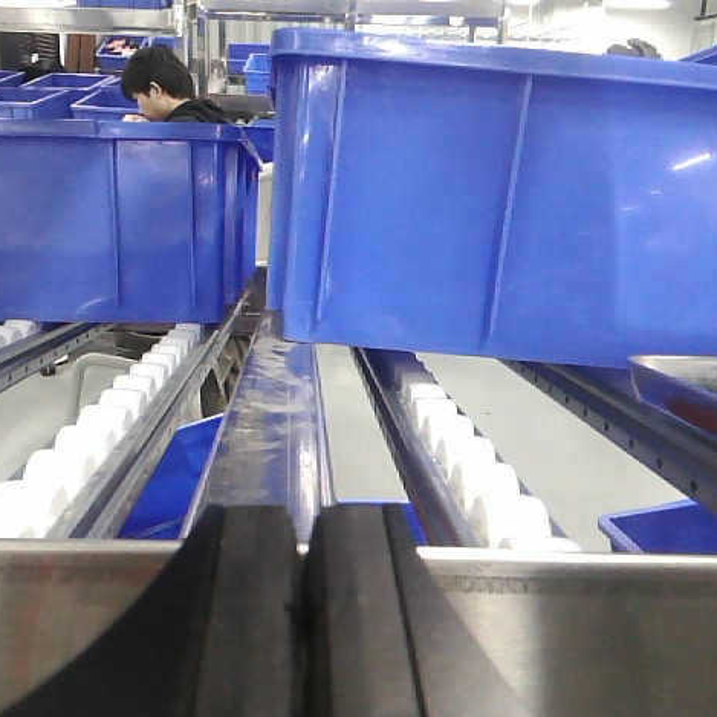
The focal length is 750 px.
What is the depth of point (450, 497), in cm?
31.8
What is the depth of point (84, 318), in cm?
68.3
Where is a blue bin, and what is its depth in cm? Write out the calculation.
Position in the image: (494, 202)
Endpoints: (521, 358), (547, 52)
Size in pixels = √((547 − 521)² + (358 − 52)²) = 307 px
Actual size ≈ 17.3 cm
Depth = focal length × actual size ÷ size in pixels = 750 × 17.3 ÷ 307 = 42.3 cm
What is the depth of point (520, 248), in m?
0.44
